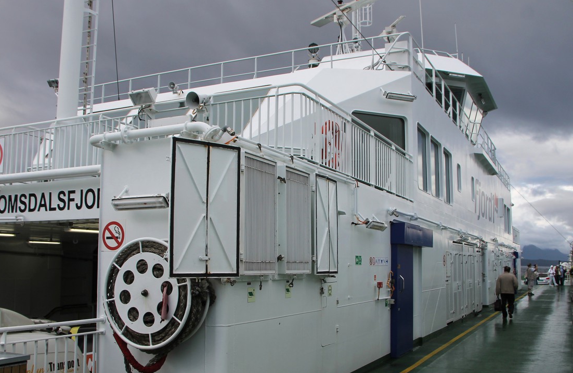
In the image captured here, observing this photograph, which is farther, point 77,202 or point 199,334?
point 77,202

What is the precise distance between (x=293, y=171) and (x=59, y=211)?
12.3 ft

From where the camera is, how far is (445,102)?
19.5 m

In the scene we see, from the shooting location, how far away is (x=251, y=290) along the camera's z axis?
5.93 meters

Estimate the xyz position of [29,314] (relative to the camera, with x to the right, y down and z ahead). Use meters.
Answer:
(-6.38, 3.19, 13.25)

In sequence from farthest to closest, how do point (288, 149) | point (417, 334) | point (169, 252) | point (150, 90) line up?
point (417, 334), point (288, 149), point (150, 90), point (169, 252)

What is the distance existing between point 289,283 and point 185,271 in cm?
194

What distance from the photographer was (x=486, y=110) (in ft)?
75.6

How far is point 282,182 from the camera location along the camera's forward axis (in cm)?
660

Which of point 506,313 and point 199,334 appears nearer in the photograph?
point 199,334

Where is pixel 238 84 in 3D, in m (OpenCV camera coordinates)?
(-1.22, -2.63, 13.62)

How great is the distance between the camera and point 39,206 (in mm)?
8246

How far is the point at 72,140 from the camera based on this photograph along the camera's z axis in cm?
1017

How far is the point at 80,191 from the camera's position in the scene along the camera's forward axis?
7.78 meters

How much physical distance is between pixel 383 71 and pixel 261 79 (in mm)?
3221

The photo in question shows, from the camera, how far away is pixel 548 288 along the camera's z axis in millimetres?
37014

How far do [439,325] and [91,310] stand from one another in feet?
30.6

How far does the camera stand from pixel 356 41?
13.7 meters

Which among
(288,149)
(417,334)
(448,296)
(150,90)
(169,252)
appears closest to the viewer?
(169,252)

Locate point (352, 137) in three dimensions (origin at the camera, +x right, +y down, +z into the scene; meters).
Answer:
(1.15, -0.85, 9.21)

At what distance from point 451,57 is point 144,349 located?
684 inches

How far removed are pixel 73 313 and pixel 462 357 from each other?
10.2 meters

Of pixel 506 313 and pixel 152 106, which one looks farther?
pixel 506 313
